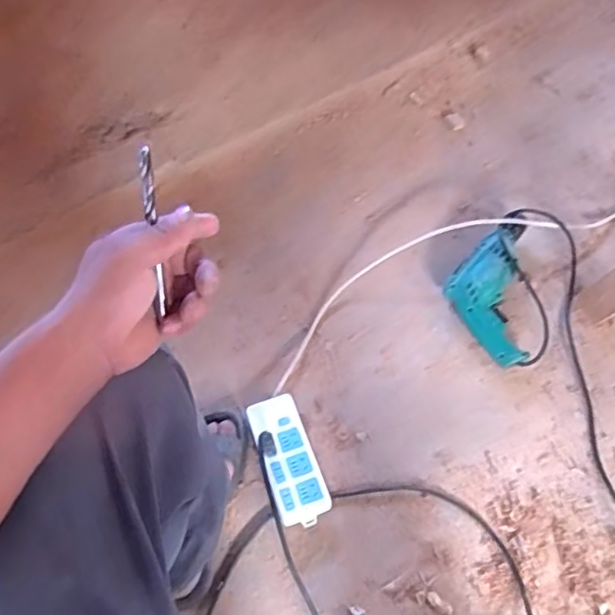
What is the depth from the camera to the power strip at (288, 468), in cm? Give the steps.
Opposite edges: (268, 399), (311, 525)
Real size parallel to the image plane ≈ 20.1 cm
Size in the image = √((311 − 268)² + (525 − 399)²) = 133 px
Focal length ≈ 610 px
Depth = focal length × real size / size in the image = 610 × 20.1 / 133 = 92.2 cm
